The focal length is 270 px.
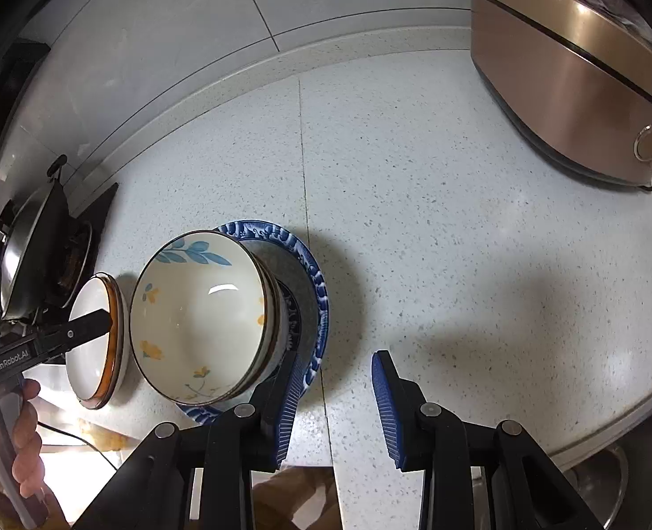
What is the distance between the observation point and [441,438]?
0.059 metres

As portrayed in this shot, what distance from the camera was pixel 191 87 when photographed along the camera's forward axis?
367mm

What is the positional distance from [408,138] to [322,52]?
23.5 cm

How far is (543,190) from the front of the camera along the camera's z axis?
0.216 metres

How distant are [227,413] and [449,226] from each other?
23.0 cm

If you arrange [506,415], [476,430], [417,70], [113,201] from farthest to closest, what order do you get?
1. [113,201]
2. [417,70]
3. [506,415]
4. [476,430]

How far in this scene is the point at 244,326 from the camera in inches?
8.39

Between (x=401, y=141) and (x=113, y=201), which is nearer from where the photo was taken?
(x=401, y=141)

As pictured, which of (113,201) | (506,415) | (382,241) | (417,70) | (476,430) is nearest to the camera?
(476,430)

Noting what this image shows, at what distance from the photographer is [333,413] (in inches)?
7.87

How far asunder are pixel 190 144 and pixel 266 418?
1.612 feet

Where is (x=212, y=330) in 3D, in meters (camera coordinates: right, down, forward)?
(-0.095, 0.053, 0.212)

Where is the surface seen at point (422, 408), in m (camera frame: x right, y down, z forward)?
(0.030, 0.044, 0.073)

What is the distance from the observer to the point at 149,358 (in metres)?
0.166

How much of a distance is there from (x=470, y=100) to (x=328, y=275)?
309 millimetres

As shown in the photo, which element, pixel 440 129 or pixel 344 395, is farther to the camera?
pixel 440 129

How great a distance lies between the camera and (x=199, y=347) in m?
0.204

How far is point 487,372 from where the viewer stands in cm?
17.8

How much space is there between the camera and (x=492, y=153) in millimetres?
247

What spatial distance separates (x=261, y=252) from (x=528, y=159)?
12.14 inches

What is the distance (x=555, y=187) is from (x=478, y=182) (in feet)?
0.325

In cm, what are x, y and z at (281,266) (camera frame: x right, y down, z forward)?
(-3.9, 0.1, 23.9)
